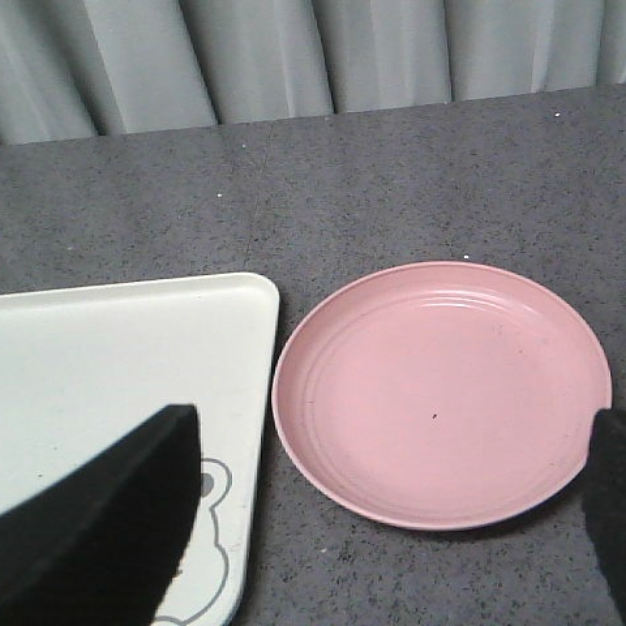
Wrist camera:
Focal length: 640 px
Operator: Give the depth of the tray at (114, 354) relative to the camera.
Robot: approx. 0.453 meters
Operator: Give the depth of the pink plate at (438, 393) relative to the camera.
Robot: approx. 0.405 meters
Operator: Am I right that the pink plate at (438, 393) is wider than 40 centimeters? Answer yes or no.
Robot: no
